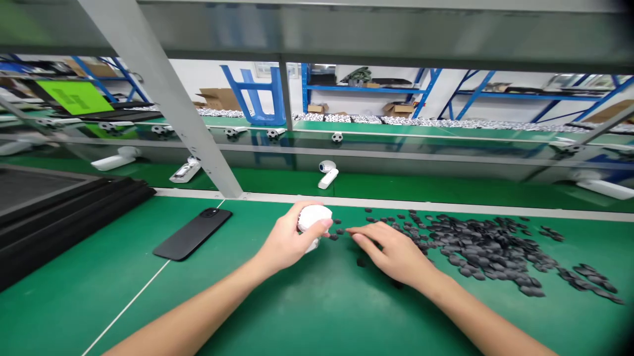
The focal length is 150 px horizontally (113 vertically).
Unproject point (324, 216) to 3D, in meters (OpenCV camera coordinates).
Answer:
(0.005, 0.079, 0.245)

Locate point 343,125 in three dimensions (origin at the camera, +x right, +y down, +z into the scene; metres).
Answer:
(0.316, -0.998, 2.167)

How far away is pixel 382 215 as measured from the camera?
41.6cm

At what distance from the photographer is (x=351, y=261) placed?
0.310m

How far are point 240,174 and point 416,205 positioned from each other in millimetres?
838

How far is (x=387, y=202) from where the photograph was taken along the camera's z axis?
456 millimetres

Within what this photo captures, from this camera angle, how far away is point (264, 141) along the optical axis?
152.2 centimetres

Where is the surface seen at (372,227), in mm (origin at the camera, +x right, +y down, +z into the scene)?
(97, 122, 294)

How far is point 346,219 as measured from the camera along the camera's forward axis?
1.321 ft

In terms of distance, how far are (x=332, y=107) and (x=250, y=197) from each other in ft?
9.506

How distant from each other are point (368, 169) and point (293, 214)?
1.581ft

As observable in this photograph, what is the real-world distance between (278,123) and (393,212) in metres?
1.085

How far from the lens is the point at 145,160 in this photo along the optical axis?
70.2 cm

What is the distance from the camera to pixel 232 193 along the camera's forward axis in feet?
1.427

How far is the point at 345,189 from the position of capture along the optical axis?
51.8 centimetres

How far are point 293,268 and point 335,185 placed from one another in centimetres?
33.0

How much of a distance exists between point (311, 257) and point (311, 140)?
0.844m

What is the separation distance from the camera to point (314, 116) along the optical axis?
2.210 metres
